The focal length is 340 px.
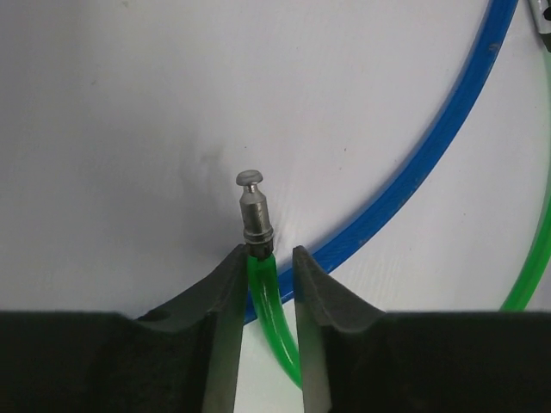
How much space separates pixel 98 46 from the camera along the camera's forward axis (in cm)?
10.9

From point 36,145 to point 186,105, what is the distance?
0.05 metres

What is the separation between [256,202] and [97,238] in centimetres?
5.9

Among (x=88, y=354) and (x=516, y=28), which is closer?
(x=88, y=354)

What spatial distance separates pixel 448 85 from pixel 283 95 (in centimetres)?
11.2

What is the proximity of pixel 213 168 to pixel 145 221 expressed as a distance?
0.03 m

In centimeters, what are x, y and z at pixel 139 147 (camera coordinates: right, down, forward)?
(-5.0, -2.3, 12.1)

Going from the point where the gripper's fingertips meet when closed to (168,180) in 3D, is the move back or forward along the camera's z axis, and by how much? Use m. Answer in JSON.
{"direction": "back", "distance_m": 0.020}

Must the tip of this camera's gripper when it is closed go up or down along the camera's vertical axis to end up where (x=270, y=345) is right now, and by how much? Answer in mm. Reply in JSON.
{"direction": "down", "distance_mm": 47}

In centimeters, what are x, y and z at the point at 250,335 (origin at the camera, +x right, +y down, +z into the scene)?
(-1.3, 6.0, 16.2)

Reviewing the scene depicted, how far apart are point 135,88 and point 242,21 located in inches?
1.95

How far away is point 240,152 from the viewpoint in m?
0.14

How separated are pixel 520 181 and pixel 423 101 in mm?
133

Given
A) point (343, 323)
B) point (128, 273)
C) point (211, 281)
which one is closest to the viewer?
point (343, 323)

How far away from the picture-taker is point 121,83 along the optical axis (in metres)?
0.12

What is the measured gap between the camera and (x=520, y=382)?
0.03 meters

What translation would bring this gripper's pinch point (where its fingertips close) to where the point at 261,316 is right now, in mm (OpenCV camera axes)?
(-4, 28, 0)

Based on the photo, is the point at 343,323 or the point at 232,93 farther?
the point at 232,93

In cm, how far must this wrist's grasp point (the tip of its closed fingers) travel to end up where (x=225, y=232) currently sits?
2.2

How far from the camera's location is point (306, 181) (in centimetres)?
16.0

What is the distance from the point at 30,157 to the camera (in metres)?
0.11

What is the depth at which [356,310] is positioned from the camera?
79 millimetres

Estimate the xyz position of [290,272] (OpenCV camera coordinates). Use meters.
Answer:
(0.006, 0.029, 0.161)

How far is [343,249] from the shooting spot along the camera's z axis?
0.557 ft

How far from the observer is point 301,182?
15.9cm

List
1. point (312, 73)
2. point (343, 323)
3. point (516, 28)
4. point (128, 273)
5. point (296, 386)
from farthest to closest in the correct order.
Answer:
point (516, 28) → point (296, 386) → point (312, 73) → point (128, 273) → point (343, 323)
